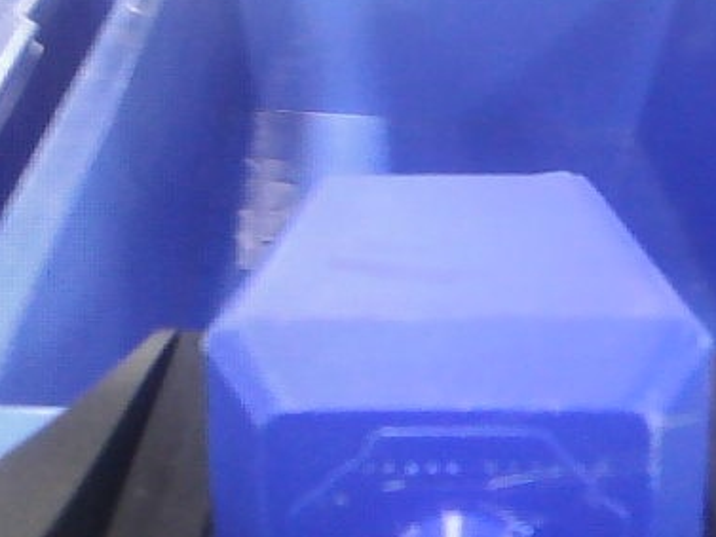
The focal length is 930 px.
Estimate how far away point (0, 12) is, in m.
0.419
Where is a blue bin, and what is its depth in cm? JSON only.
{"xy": [314, 23], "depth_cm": 64.5}
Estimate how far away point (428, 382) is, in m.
0.077
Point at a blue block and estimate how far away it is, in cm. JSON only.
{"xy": [462, 374], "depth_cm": 7.8}
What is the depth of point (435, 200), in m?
0.126
